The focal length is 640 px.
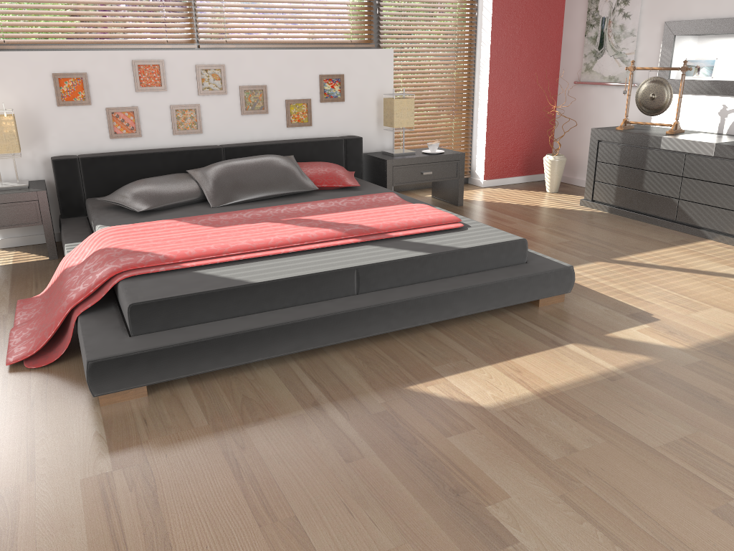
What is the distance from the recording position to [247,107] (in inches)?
180

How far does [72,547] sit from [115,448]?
0.43 meters

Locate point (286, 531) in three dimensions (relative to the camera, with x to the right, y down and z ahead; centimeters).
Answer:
(-21, 66, 163)

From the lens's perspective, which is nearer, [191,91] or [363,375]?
[363,375]

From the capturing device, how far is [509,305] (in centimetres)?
294

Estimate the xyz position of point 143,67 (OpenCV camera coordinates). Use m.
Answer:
(-1.47, -1.37, 4.19)

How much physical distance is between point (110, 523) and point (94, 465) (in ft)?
0.94

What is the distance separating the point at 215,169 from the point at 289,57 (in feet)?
3.97

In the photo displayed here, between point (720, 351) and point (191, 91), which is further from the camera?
point (191, 91)

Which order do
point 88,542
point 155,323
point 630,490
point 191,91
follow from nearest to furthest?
point 88,542 < point 630,490 < point 155,323 < point 191,91

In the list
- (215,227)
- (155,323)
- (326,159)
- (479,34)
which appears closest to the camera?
(155,323)

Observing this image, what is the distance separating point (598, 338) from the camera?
271 cm

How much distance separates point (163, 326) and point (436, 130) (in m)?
3.84

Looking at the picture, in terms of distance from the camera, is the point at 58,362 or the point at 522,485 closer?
the point at 522,485

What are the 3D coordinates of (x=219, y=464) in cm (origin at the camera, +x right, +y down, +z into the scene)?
(-44, 57, 190)

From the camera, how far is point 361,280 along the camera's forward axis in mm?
2713

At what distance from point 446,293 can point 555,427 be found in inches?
33.2

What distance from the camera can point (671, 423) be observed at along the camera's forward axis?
6.85ft

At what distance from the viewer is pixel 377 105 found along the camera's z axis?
198 inches

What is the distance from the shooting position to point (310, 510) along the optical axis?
67.2 inches

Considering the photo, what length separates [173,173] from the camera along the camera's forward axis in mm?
4287

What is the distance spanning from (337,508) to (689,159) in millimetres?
3594

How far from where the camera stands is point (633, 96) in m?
5.18
